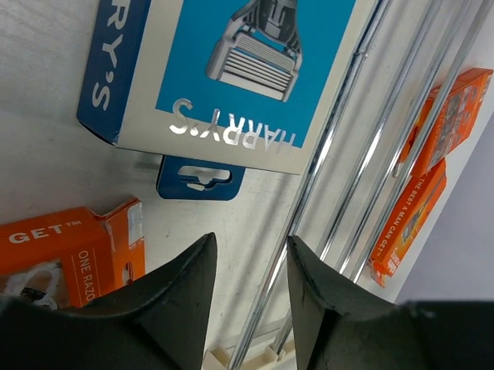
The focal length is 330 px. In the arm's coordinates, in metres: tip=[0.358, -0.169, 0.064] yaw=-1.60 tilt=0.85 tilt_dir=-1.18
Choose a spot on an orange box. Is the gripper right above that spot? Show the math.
Orange box: at (423, 191)
Going straight down, the gripper lands at: (183, 195)
Error right in the image: about 0.348 m
Error up in the image: about -0.132 m
Image right, in the arm's axes = (cos(yaw), sin(yaw)) = (cos(-1.60), sin(-1.60)) = (-0.029, -1.000)
Image up, in the arm's axes = (-sin(yaw), cos(yaw)) = (1.000, -0.029)
Move = error right * image right + error up * image up = 0.348 * (-0.029, -1.000) + (-0.132) * (1.000, -0.029) = (-0.142, -0.344) m
Target = tip + move = (0.358, -0.169) + (-0.142, -0.344) = (0.216, -0.513) m
Length of the move = sqrt((-0.142)^2 + (-0.344)^2) = 0.372 m
Lined up (within 0.02 m)? 0.372 >= 0.02, so no
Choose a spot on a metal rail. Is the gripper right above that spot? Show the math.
Metal rail: at (388, 103)
Going straight down, the gripper lands at: (183, 195)
Error right in the image: about 0.169 m
Error up in the image: about 0.024 m
Image right, in the arm's axes = (cos(yaw), sin(yaw)) = (cos(-1.60), sin(-1.60)) = (-0.029, -1.000)
Image up, in the arm's axes = (-sin(yaw), cos(yaw)) = (1.000, -0.029)
Move = error right * image right + error up * image up = 0.169 * (-0.029, -1.000) + 0.024 * (1.000, -0.029) = (0.019, -0.170) m
Target = tip + move = (0.358, -0.169) + (0.019, -0.170) = (0.377, -0.339) m
Length of the move = sqrt(0.019^2 + (-0.170)^2) = 0.171 m
Lined up (within 0.02 m)? 0.171 >= 0.02, so no
